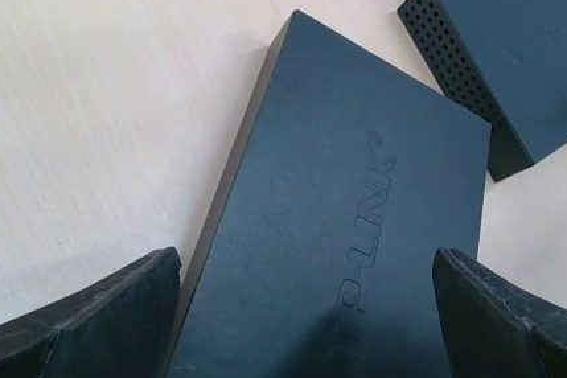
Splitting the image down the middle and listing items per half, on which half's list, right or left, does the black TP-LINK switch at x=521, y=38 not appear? left
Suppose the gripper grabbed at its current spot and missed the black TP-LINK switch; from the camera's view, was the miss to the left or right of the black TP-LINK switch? left
